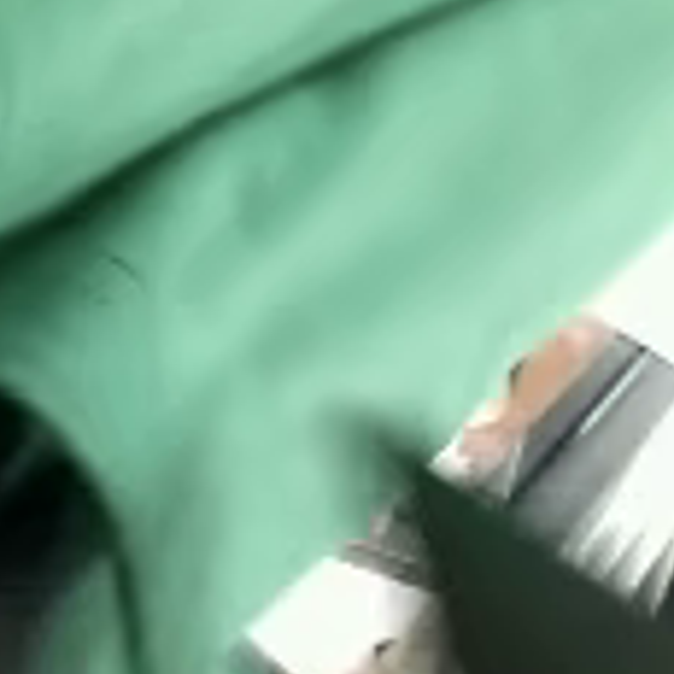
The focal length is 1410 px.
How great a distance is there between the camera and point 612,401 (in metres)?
0.64

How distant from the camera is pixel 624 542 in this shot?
71.3cm

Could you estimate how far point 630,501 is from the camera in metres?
0.68

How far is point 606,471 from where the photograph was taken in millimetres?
635

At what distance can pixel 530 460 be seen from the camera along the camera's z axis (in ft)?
1.94
